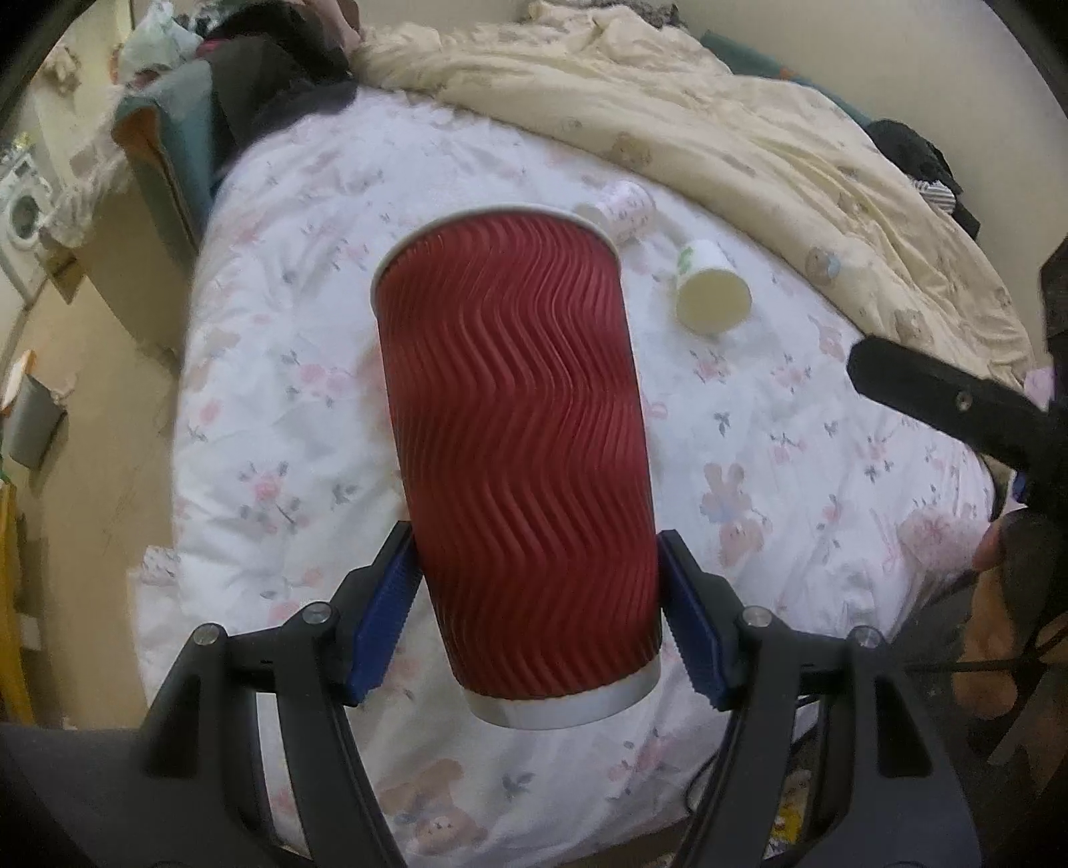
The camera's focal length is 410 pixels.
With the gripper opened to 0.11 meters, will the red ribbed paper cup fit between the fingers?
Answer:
Yes
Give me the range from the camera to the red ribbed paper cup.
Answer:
About 0.087 meters
